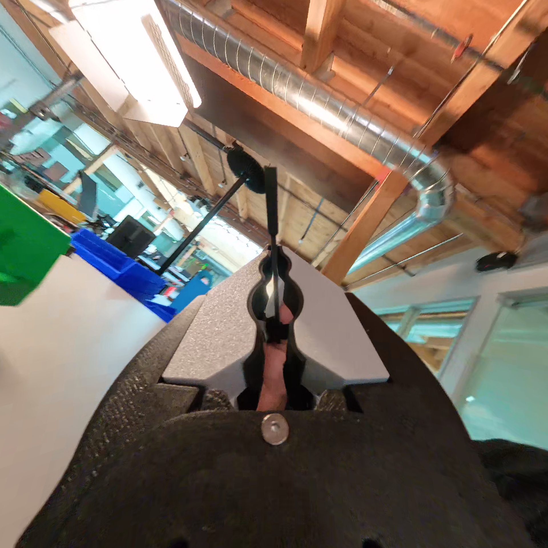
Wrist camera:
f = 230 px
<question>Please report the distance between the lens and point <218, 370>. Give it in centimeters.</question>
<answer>6.6 centimeters.</answer>
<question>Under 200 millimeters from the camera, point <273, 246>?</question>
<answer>Yep.</answer>
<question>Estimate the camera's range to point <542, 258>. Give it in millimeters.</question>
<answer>1755 millimeters.</answer>
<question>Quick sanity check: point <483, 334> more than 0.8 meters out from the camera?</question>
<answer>Yep.</answer>
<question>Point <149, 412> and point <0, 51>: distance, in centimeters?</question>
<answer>860.0 centimeters.</answer>
